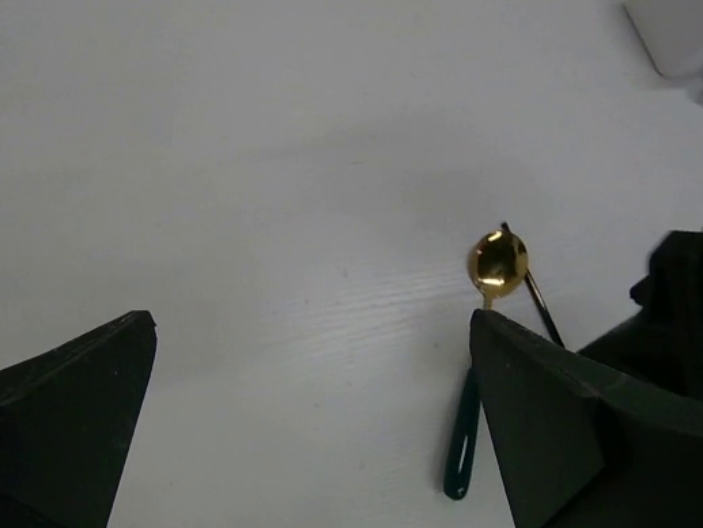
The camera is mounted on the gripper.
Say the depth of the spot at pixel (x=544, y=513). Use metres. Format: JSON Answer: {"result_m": 0.102}
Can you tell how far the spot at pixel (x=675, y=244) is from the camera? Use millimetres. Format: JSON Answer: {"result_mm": 207}
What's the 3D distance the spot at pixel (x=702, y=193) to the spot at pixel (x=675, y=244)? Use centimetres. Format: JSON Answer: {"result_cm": 29.2}
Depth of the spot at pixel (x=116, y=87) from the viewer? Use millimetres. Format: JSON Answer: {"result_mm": 396}
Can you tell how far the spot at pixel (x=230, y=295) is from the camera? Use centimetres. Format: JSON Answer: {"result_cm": 35.5}
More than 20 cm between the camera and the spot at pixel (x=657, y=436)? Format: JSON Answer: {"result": false}
